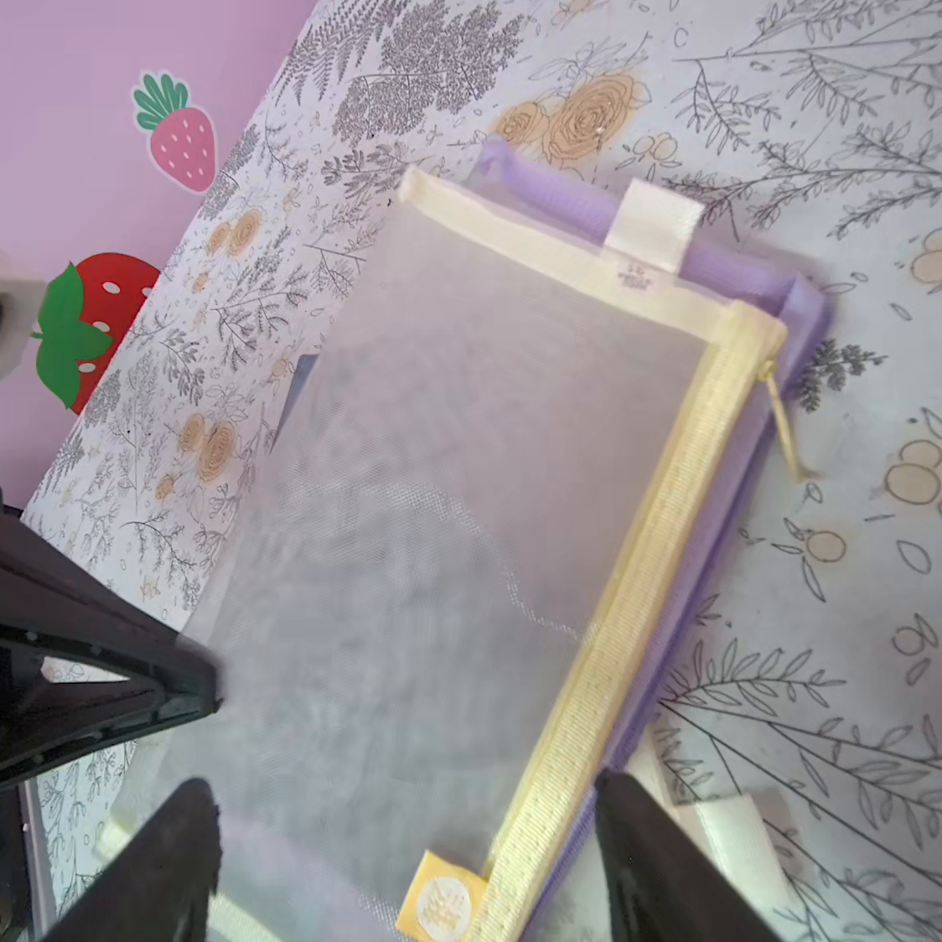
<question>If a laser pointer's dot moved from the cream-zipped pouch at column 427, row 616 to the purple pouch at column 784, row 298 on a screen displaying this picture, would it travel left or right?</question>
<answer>right</answer>
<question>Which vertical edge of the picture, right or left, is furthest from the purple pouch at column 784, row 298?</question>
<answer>left</answer>
